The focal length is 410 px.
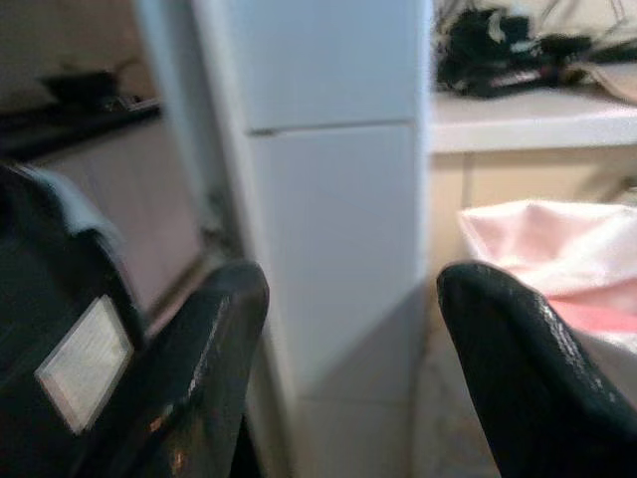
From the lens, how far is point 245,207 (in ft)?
1.083

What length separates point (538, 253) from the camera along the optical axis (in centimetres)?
47.1

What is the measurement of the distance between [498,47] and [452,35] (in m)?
0.096

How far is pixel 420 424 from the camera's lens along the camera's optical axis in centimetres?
36.1

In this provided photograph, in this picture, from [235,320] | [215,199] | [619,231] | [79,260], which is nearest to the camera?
[235,320]

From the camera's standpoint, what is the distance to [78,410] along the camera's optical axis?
22.4 centimetres

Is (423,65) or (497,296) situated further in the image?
(423,65)

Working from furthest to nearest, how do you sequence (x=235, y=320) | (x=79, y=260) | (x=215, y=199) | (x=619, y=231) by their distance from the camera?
(x=619, y=231) → (x=215, y=199) → (x=79, y=260) → (x=235, y=320)

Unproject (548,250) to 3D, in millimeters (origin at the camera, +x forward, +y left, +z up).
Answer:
(469, -267, -10)

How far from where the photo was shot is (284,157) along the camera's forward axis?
31.0cm

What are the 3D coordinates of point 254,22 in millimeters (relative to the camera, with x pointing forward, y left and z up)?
(267, 44, 146)

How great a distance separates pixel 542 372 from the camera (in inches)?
2.42

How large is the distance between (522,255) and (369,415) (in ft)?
0.831

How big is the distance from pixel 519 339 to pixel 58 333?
0.233 m

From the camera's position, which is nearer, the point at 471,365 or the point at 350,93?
the point at 471,365

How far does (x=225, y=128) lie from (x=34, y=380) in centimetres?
19.7

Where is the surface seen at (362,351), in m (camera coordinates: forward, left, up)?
(0.402, -0.042, -0.109)

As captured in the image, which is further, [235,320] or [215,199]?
[215,199]

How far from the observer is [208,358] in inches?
2.47

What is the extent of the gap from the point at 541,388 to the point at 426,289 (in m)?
0.311

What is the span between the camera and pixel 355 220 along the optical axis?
33.1cm

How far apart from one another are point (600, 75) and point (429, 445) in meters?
0.590

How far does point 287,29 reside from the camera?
10.50 inches
